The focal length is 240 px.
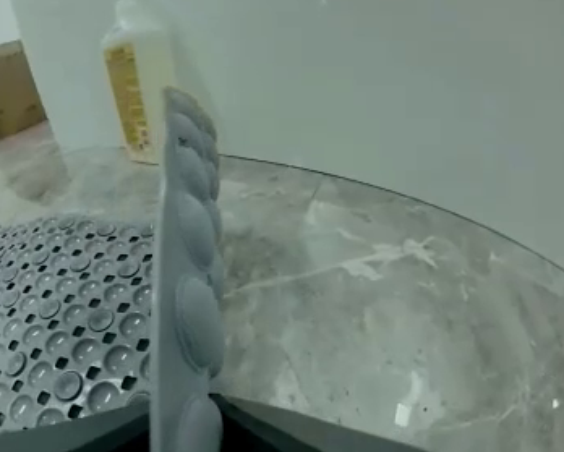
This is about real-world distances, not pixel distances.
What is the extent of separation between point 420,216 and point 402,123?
11.5 cm

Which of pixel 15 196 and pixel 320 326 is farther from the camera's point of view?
pixel 15 196

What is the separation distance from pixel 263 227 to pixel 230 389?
6.57 inches

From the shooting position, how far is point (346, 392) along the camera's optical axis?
5.33 inches

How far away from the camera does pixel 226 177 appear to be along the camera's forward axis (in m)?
0.35

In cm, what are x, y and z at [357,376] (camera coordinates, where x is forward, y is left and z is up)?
(14.5, -5.4, -9.4)

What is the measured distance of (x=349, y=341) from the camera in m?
0.17

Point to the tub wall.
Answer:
(410,72)

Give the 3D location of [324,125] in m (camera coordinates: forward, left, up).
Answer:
(0.347, -0.062, 0.137)

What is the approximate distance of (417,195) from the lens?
0.35 m

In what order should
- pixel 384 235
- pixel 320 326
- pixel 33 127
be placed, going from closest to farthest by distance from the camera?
1. pixel 320 326
2. pixel 384 235
3. pixel 33 127

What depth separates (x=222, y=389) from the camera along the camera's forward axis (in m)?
0.12

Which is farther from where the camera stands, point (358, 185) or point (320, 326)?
point (358, 185)

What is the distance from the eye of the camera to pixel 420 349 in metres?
0.17

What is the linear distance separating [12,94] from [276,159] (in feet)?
6.44

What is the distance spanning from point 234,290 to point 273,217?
0.364ft

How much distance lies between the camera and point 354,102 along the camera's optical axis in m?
0.32

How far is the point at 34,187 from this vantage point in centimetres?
32.8
